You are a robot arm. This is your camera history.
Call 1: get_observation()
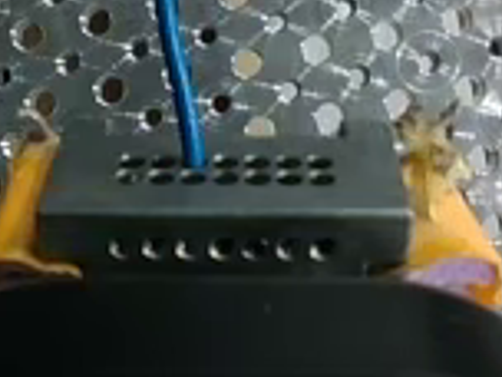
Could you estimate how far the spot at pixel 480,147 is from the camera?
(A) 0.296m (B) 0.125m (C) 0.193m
A
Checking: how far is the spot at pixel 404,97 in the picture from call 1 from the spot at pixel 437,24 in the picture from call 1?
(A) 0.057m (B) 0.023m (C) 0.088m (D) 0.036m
B
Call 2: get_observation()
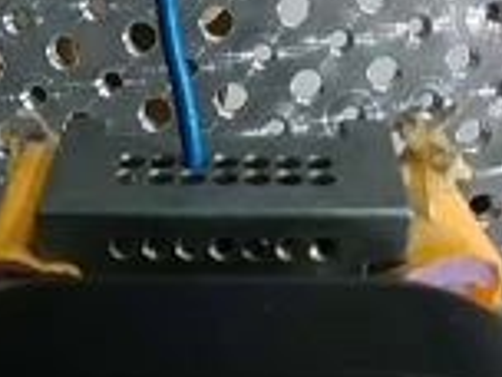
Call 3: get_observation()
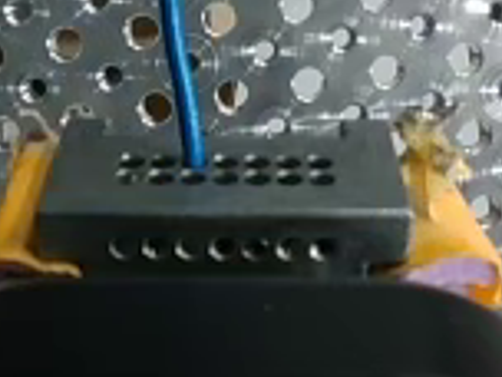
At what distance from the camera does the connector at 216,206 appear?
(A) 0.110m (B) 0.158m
A
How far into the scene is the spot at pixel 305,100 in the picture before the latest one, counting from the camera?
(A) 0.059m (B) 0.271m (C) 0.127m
B
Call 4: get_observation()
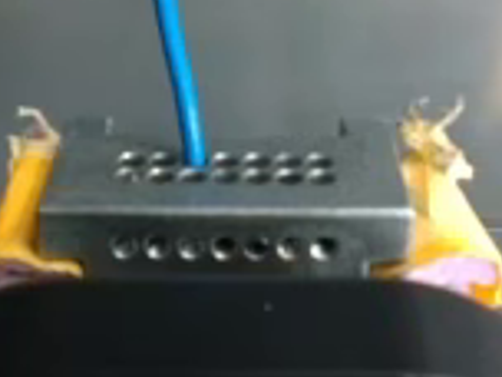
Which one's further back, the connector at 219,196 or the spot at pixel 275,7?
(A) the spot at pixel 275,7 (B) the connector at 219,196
A
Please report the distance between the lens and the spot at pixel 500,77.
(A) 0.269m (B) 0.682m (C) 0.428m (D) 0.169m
A
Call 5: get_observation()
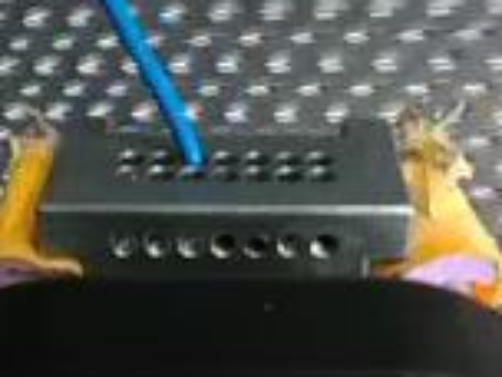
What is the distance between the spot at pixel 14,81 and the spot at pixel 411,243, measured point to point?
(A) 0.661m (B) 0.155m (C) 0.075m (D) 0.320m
D
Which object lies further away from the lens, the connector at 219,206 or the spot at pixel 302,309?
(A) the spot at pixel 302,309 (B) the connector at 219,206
B
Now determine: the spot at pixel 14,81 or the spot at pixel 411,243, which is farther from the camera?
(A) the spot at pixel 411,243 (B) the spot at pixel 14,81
B
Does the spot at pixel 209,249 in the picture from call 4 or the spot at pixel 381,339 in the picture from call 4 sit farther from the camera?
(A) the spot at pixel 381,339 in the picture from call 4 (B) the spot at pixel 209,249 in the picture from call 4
B
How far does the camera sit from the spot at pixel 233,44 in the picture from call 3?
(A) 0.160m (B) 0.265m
B
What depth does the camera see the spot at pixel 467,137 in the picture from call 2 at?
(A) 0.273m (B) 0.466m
A
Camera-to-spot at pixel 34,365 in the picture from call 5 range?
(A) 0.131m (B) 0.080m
B
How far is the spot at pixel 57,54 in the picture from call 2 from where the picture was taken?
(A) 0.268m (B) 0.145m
A
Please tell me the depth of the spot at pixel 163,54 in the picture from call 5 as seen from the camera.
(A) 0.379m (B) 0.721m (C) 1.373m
A
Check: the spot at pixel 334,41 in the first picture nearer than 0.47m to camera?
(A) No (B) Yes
B
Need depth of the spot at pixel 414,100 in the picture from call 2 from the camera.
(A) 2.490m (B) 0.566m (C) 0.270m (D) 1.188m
C
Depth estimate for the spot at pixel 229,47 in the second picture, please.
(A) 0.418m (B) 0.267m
B
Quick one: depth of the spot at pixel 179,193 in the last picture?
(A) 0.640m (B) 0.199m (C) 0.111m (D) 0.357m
C
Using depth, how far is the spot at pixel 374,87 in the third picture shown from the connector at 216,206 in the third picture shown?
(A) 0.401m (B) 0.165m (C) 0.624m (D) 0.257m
B
